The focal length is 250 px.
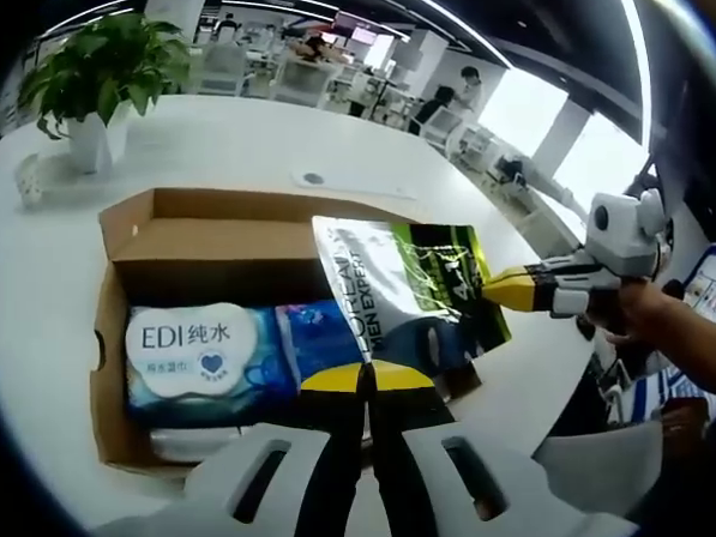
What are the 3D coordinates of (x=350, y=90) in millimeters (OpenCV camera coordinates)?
(-147, -3455, 4077)

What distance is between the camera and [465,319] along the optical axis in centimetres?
18.1

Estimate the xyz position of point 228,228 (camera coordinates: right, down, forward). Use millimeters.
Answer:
(-153, -45, 270)

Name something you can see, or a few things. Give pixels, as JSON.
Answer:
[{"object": "open shoe box", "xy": [127, 233]}]

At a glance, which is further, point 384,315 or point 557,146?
point 557,146

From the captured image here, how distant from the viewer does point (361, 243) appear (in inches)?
6.69

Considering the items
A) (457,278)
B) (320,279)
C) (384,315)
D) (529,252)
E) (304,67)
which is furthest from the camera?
(304,67)

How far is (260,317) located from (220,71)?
8.793 feet

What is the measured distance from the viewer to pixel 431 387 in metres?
0.080

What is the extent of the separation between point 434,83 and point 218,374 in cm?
699.0

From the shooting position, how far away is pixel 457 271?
195 mm

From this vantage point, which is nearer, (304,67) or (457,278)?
(457,278)

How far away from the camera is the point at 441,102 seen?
2.558 m

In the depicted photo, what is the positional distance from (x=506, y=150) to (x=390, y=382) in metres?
5.285

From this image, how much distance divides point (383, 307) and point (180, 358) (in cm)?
14.7

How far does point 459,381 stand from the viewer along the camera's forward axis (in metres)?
0.198

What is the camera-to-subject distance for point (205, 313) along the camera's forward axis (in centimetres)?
16.9

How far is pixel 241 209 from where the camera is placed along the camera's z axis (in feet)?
0.992
